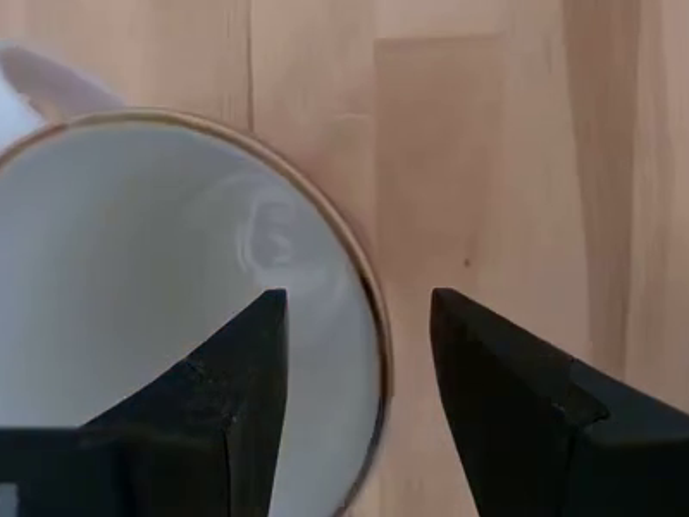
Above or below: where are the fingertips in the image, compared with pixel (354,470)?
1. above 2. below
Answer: 1.
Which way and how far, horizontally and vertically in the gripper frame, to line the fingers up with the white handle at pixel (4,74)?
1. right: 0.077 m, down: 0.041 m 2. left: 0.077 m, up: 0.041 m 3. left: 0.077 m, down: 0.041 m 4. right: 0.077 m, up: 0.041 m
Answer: 2.
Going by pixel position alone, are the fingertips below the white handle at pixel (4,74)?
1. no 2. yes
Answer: 2.
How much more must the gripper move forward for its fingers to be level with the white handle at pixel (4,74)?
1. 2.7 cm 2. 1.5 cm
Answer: 1.
